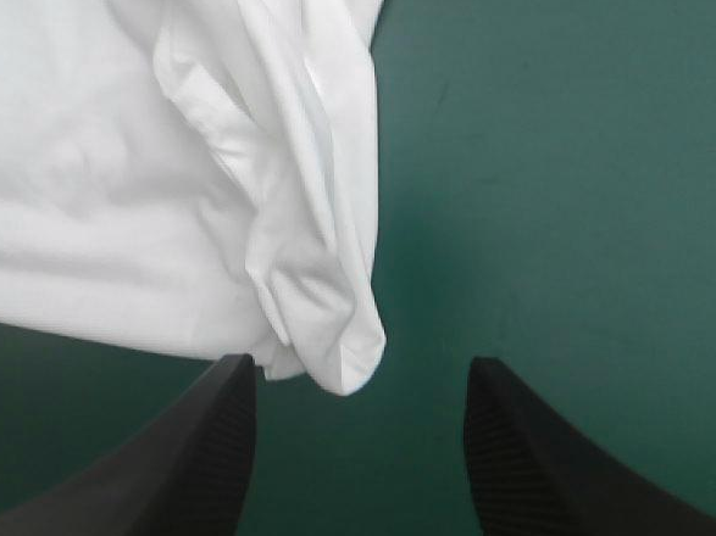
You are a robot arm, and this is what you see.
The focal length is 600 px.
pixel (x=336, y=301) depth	26.2 centimetres
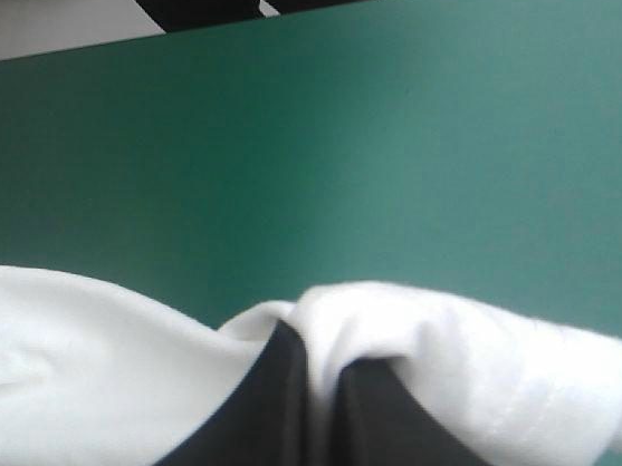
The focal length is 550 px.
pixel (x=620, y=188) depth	42.7 centimetres
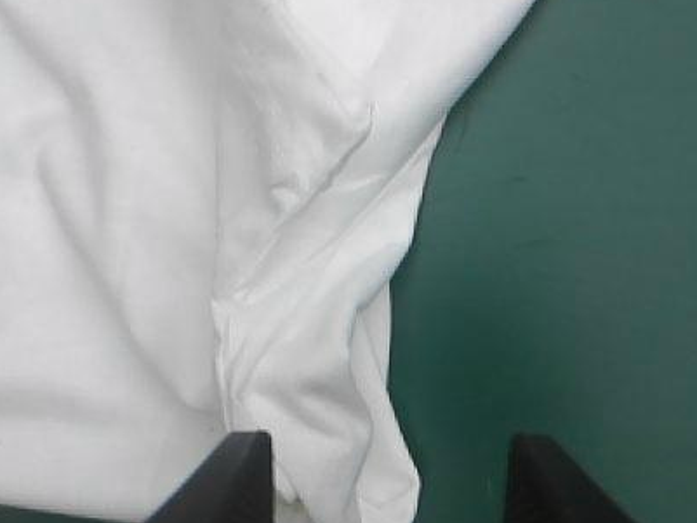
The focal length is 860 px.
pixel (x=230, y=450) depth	11.0 centimetres
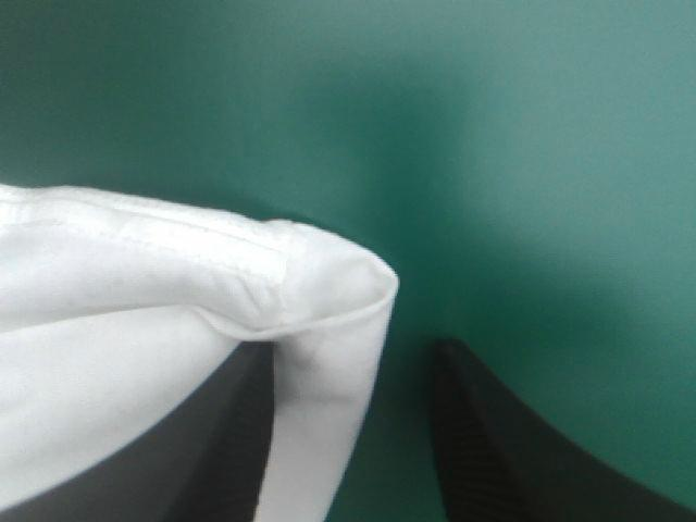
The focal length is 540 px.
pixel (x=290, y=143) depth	11.2 centimetres
